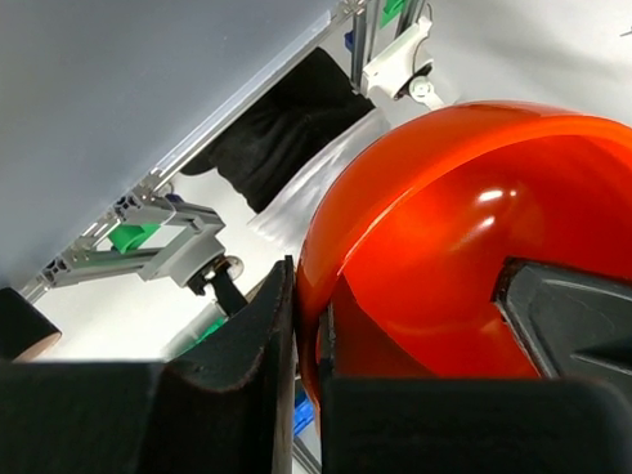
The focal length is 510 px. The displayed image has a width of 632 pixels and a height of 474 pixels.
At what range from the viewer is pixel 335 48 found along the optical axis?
1.07m

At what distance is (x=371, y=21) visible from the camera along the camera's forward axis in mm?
717

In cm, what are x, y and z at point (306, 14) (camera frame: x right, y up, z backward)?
(-1.0, 26.1, -57.9)

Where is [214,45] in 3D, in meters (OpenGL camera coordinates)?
(-0.099, 0.187, -0.486)

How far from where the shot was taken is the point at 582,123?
0.368ft

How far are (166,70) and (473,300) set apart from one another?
1.232ft

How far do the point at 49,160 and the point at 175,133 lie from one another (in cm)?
17.2

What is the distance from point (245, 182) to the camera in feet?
3.43

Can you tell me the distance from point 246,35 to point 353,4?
19.9cm

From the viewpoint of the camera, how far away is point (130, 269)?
2.758 feet

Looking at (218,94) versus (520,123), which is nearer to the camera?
(520,123)

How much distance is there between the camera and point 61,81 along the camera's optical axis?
366mm

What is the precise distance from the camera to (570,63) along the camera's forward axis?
1.22m

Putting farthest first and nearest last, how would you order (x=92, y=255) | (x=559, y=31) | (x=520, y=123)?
(x=559, y=31) > (x=92, y=255) > (x=520, y=123)

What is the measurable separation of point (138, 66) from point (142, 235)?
1.359 feet

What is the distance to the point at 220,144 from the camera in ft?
3.35

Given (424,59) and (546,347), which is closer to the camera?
(546,347)

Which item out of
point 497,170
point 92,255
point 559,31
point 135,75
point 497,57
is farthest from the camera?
point 497,57

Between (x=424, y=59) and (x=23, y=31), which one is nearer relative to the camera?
(x=23, y=31)

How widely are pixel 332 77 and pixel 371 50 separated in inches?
9.87

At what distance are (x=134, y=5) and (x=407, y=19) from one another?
1.966 feet

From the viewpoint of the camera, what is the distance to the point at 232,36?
1.628ft

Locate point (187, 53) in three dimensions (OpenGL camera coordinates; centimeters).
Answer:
(-11.9, 17.0, -46.2)
